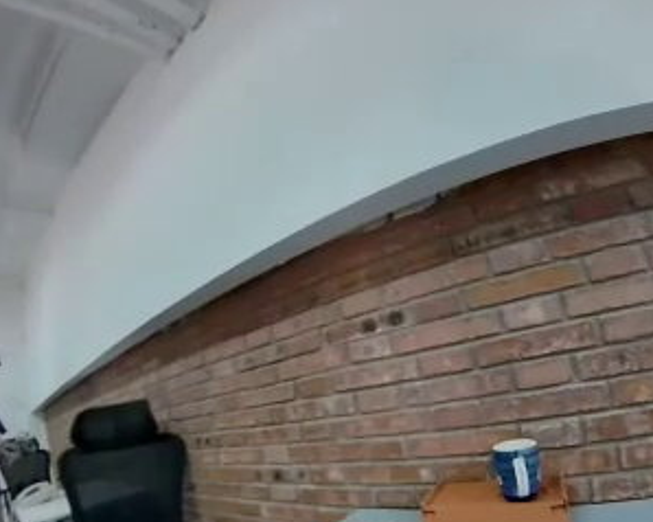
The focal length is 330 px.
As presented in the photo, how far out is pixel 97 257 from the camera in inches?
64.32

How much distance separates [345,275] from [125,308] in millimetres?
994

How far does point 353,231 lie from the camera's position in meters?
0.839

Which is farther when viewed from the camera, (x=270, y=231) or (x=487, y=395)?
(x=270, y=231)

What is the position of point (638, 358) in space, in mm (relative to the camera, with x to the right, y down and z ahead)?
(539, 125, 417)

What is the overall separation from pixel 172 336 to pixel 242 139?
792 mm

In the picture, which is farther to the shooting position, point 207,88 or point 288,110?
point 207,88

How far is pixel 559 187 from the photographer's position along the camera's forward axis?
582 mm

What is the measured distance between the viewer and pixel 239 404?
0.954 m

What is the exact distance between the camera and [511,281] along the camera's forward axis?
0.592 meters

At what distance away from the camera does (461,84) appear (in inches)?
23.98

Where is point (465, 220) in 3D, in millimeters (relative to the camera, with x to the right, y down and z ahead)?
(284, -95, 679)

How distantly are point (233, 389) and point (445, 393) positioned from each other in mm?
683

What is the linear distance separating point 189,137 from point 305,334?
2.750 feet

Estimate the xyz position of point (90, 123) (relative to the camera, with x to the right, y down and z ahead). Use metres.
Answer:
(-1.635, -1.064, 2.202)

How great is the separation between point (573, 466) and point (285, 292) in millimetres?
800

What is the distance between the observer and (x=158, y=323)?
1184mm

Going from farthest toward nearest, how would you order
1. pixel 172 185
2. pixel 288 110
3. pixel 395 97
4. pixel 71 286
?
1. pixel 71 286
2. pixel 172 185
3. pixel 288 110
4. pixel 395 97

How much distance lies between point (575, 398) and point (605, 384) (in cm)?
6.1

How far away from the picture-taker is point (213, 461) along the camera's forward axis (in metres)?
0.986

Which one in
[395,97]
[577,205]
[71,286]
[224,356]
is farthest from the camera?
[71,286]

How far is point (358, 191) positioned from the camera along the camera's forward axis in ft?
2.249

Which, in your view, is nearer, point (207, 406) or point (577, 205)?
point (577, 205)
